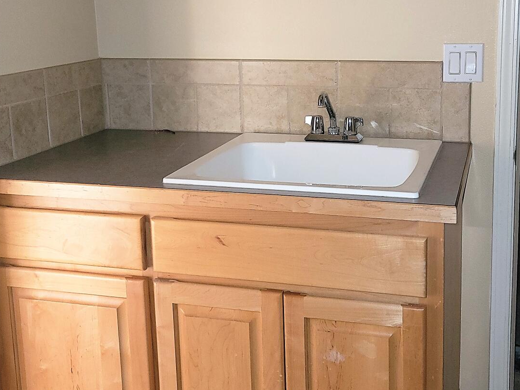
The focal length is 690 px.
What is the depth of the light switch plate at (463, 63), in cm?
204.1
